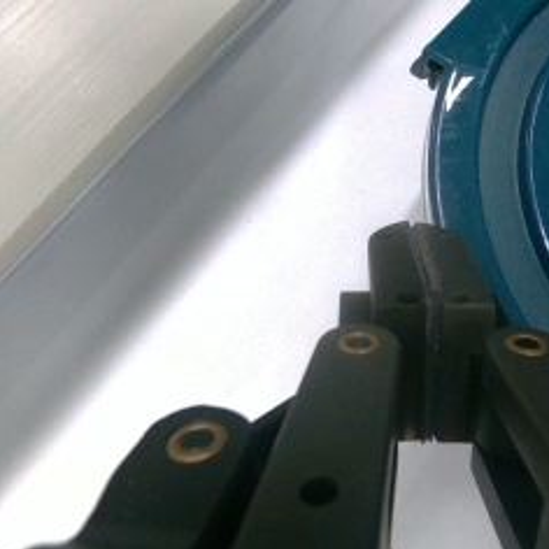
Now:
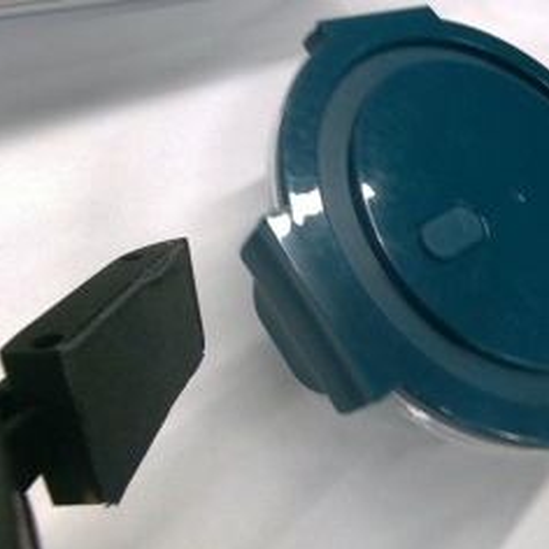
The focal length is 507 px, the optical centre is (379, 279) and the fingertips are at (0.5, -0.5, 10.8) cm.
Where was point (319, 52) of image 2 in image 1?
[448, 82]
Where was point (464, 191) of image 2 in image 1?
out of view
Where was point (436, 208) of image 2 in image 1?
out of view
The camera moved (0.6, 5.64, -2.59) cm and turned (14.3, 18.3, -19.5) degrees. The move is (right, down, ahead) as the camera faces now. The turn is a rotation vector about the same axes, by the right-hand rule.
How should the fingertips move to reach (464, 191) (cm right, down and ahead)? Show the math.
Match in image 1: out of view, so can't triangulate
Estimated depth ≈ 14.8 cm
Right of the camera = (x - centre x) * depth / focal length = (464 - 379) * 14.8 / 507 = 2.5 cm
Down from the camera = (y - centre y) * depth / focal length = (191 - 279) * 14.8 / 507 = -2.6 cm
From the fingertips = (right, down, depth) - fingertips = (2.5, -2.6, 14.8) - (0.5, -0.5, 10.8) = (2.0, -2.1, 4.0) cm
Is that point where the fingertips would close? no
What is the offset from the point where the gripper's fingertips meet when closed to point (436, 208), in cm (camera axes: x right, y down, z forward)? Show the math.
Match in image 1: out of view, so can't triangulate
Estimated depth ≈ 14.0 cm
Right of the camera = (x - centre x) * depth / focal length = (436 - 379) * 14.0 / 507 = 1.6 cm
Down from the camera = (y - centre y) * depth / focal length = (208 - 279) * 14.0 / 507 = -2.0 cm
From the fingertips = (right, down, depth) - fingertips = (1.6, -2.0, 14.0) - (0.5, -0.5, 10.8) = (1.1, -1.5, 3.2) cm
Is that point where the fingertips would close? no
